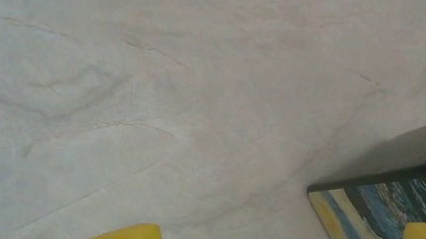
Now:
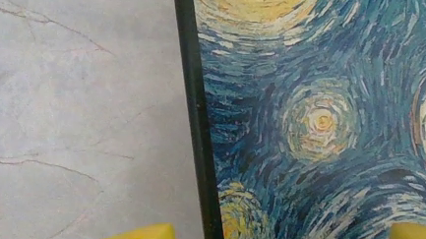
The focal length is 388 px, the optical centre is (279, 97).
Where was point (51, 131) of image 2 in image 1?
[150, 107]
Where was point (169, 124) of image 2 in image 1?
[215, 105]
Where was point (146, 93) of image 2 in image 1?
[202, 88]
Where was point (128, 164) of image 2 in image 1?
[191, 127]
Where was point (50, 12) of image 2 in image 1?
[153, 44]
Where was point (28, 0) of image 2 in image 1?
[141, 38]
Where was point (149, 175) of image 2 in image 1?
[203, 134]
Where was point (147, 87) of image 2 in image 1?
[203, 84]
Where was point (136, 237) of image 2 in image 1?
on the gripper
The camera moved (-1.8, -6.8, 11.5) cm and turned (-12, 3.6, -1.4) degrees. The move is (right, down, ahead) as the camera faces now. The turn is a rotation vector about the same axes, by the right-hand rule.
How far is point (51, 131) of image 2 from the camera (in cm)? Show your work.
Match in image 1: (150, 107)
Lens distortion: small
Without the rotation = (150, 107) rotated by (12, -3.6, 1.4) degrees = (120, 21)
Parallax in y = 21 − 131 = -110 px
Pixels from centre = 21 − 97 = -76 px
Depth = (focal length × move down − pixels from centre × move ahead) ÷ parallax = (388 × (-6.8) − (-76) × 11.5) ÷ (-110) = (-2638.4 − (-874)) ÷ (-110) = -1764.4 ÷ (-110) = 16.0 cm
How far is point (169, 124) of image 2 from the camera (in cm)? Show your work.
Match in image 1: (215, 105)
Lens distortion: small
Without the rotation = (215, 105) rotated by (12, -3.6, 1.4) degrees = (189, 20)
Parallax in y = 20 − 124 = -104 px
Pixels from centre = 20 − 97 = -77 px
Depth = (focal length × move down − pixels from centre × move ahead) ÷ parallax = (388 × (-6.8) − (-77) × 11.5) ÷ (-104) = (-2638.4 − (-885.5)) ÷ (-104) = -1752.9 ÷ (-104) = 16.9 cm
